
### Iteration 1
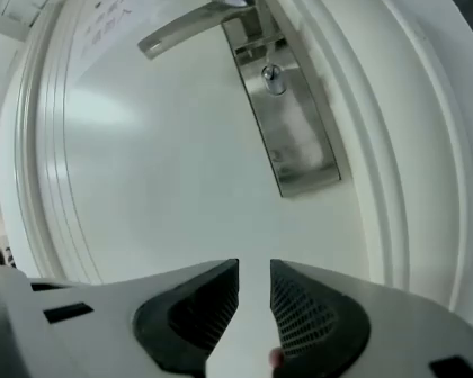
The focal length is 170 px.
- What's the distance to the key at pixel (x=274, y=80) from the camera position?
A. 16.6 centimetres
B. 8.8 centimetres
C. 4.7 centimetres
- A
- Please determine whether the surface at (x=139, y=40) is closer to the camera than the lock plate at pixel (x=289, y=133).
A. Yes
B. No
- B

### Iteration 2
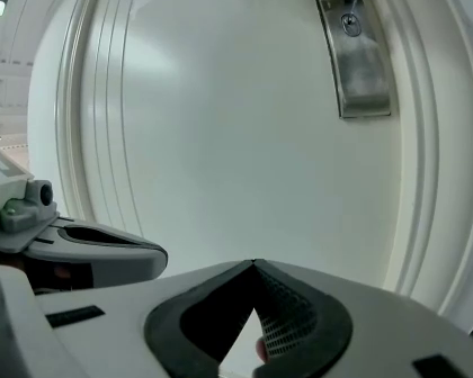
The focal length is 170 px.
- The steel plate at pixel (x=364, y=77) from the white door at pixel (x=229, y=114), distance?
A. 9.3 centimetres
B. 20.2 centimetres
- B
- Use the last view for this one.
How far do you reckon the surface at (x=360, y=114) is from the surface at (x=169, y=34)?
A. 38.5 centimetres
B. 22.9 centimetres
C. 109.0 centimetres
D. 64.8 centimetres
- A
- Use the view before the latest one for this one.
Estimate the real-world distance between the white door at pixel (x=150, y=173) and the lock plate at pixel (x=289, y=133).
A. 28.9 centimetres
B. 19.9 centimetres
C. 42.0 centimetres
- B
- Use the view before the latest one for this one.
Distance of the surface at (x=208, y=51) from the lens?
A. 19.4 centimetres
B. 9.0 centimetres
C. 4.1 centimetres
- A
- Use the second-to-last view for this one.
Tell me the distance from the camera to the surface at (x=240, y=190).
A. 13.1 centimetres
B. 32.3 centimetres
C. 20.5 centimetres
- C
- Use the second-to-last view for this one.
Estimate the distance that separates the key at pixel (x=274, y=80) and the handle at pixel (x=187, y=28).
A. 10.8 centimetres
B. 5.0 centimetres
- A
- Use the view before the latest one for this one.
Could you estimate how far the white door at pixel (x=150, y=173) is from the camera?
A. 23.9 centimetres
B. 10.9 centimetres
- A
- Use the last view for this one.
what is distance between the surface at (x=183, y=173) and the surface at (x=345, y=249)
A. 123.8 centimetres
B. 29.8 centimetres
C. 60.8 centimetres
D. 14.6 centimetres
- B
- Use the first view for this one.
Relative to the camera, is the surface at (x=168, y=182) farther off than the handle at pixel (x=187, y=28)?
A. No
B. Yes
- B
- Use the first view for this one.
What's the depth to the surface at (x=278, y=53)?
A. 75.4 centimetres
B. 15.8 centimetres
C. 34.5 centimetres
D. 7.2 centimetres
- B
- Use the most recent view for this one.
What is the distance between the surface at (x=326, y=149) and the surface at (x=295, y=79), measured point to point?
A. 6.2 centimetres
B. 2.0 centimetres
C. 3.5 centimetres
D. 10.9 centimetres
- D
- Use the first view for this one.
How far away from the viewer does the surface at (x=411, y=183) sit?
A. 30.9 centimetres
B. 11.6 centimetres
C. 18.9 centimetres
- B
